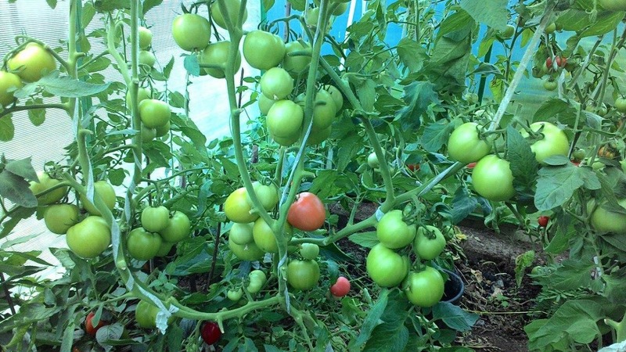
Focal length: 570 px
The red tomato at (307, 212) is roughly 6 cm across.
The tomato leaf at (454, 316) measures 4 cm across.
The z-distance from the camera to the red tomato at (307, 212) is 91 cm.
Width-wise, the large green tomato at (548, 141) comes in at 7 cm.
